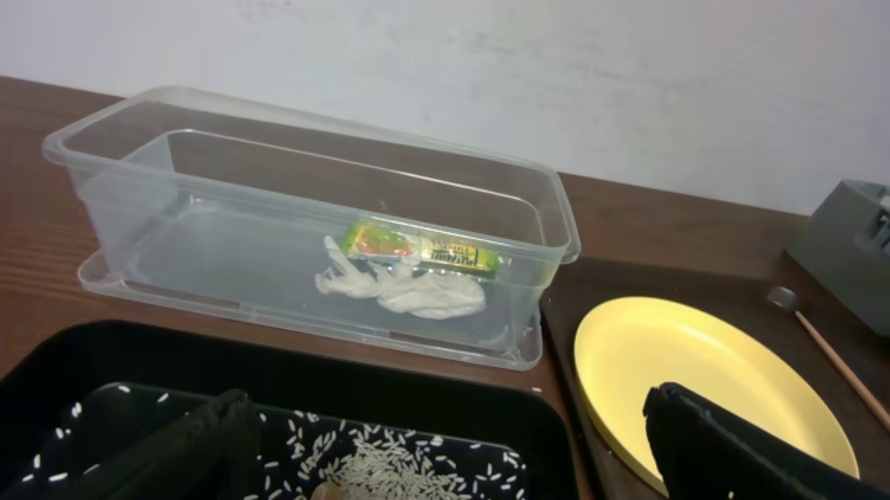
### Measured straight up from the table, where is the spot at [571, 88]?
About 112 mm.

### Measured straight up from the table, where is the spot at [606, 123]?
About 78 mm.

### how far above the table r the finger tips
About 154 mm.

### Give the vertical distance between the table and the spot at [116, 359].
About 19 mm.

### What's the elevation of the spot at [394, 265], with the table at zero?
About 64 mm.

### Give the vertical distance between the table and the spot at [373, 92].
About 62 mm.

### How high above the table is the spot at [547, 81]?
About 114 mm.

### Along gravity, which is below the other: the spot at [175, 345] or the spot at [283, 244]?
The spot at [175, 345].

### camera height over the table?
About 235 mm.

